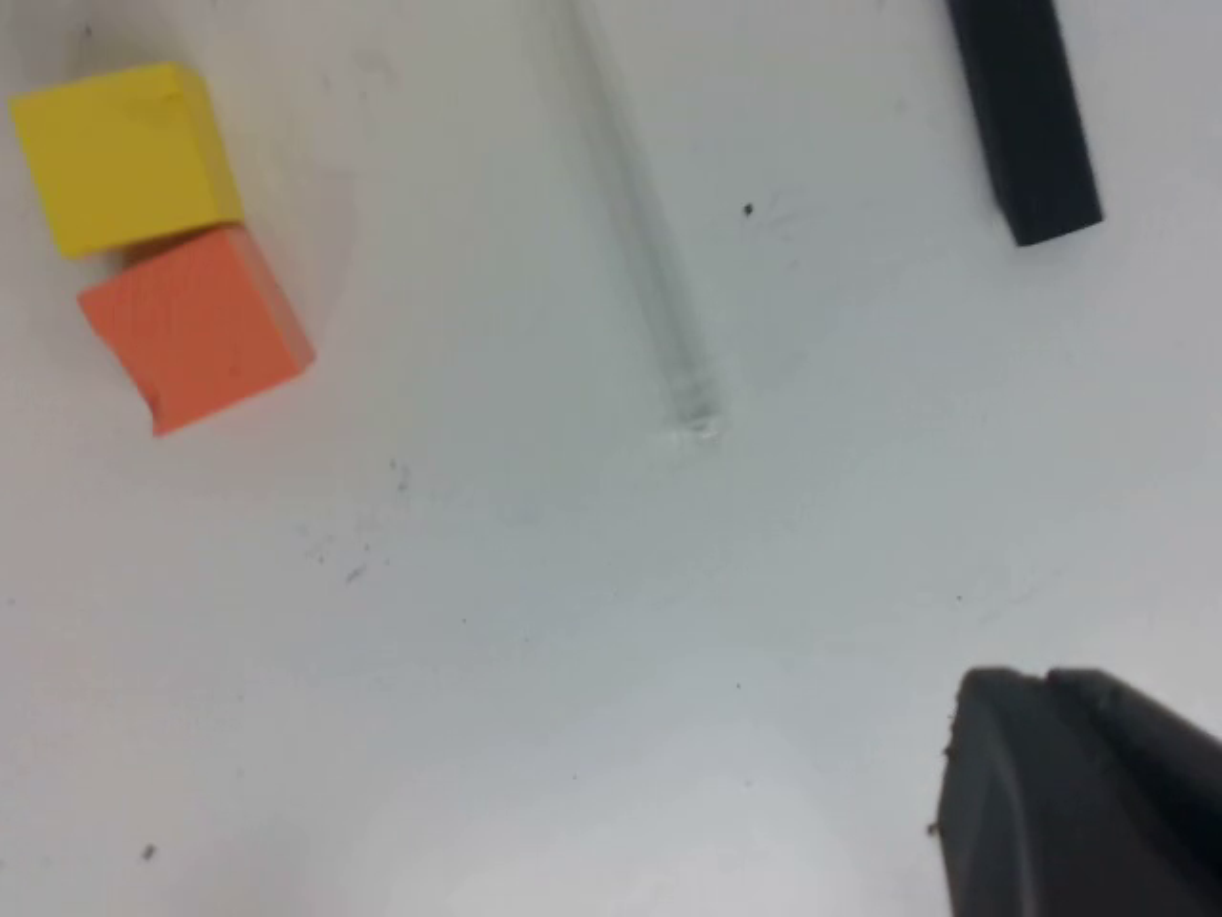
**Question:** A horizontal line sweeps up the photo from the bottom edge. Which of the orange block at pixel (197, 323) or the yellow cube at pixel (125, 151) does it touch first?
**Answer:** the orange block

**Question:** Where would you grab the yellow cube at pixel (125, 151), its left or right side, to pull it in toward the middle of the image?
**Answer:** right

